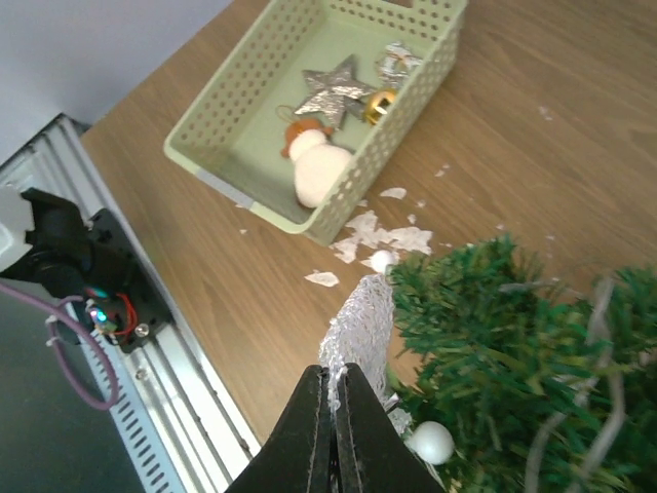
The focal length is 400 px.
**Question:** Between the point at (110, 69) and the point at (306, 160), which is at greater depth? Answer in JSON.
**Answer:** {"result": "point at (110, 69)"}

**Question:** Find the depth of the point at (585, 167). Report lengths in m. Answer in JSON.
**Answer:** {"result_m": 0.387}

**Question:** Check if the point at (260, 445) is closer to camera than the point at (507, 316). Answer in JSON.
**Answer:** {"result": false}

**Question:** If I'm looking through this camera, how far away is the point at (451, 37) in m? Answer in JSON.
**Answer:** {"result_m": 0.404}

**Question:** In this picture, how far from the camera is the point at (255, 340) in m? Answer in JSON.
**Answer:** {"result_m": 0.428}

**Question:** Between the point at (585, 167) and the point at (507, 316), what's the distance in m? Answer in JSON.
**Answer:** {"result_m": 0.276}

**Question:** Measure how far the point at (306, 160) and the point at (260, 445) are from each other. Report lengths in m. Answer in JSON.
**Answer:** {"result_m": 0.300}

